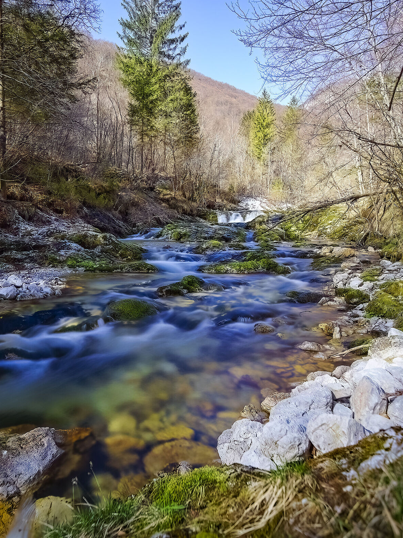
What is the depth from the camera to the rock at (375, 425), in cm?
190.2
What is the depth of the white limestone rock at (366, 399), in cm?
205.0
